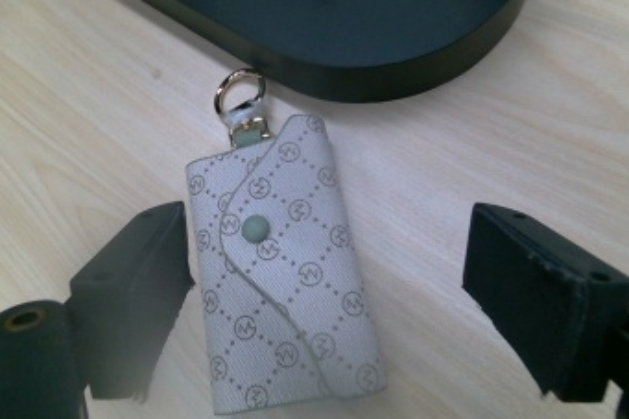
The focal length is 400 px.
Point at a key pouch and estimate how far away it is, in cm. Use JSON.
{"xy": [292, 347], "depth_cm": 14.1}
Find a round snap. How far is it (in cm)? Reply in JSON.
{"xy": [255, 224], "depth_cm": 15.0}
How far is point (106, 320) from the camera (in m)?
0.06
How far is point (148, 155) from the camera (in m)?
0.20
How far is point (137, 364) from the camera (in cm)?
6.8
